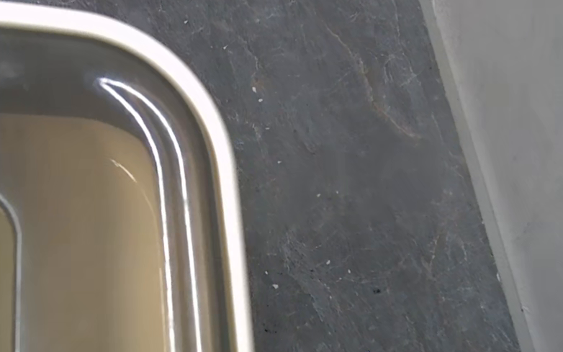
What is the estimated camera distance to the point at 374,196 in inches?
23.22

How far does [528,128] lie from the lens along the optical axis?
614 mm

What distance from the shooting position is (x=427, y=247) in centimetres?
59.8

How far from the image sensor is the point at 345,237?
558 mm

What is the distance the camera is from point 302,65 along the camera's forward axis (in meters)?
0.606

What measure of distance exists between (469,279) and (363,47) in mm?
295

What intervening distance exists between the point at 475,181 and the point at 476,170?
0.014m

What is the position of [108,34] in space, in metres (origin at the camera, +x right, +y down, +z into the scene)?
(-0.035, -0.026, 0.095)

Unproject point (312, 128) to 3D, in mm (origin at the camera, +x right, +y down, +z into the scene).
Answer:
(31, -50, 585)

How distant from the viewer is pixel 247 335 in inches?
3.74

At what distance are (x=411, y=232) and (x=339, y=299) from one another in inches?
4.87

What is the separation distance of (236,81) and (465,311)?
14.34 inches

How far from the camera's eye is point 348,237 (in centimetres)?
56.0

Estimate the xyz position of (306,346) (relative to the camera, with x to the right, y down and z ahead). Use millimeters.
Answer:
(23, 167, 503)

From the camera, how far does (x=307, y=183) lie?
1.840 feet

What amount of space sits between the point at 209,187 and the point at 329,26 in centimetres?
57.1

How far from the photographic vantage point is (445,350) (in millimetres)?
566
